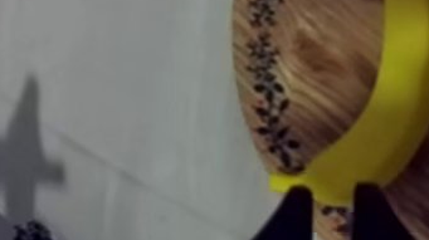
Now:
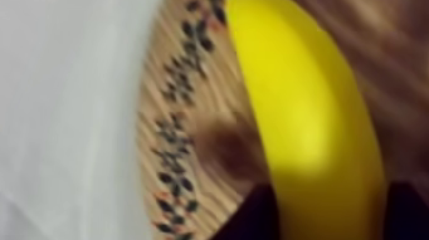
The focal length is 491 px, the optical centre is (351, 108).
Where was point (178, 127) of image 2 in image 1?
[265, 45]
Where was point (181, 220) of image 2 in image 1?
[276, 119]
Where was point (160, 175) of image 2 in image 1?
[255, 87]
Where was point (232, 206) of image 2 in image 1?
[316, 94]
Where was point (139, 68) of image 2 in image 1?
[226, 13]
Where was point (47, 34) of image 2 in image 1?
[142, 13]
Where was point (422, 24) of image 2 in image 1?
out of view
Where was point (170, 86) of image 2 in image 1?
[254, 14]
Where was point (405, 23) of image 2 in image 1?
out of view
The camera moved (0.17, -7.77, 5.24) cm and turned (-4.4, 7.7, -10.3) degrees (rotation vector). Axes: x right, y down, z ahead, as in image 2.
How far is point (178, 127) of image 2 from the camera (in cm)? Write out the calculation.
In image 1: (265, 45)
Lens distortion: too large to triangulate
Depth by eye ≈ 21.1 cm
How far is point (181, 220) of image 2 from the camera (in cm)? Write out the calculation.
In image 1: (276, 119)
Lens distortion: too large to triangulate
Depth by eye ≈ 21.4 cm
